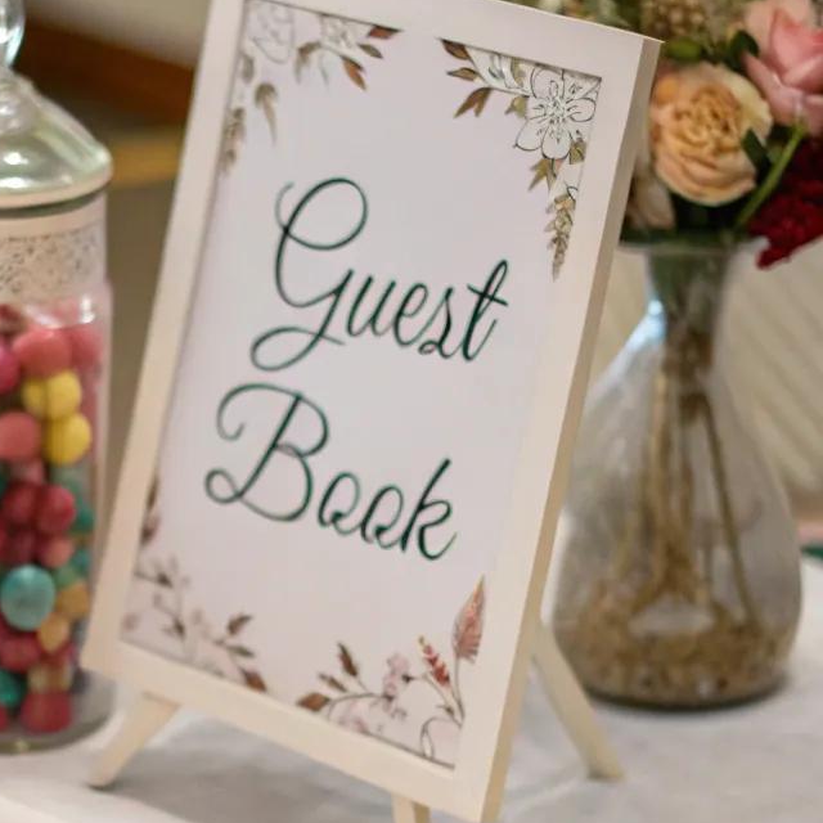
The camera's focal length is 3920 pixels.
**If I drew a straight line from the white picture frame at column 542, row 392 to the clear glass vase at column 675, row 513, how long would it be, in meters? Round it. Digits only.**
0.2

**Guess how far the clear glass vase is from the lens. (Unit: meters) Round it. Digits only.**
1.6

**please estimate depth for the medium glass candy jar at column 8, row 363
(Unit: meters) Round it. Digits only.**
1.6

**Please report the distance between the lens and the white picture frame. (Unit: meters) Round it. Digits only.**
1.5

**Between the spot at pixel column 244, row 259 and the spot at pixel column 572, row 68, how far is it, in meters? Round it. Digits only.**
0.2

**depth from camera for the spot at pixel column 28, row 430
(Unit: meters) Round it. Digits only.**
1.6

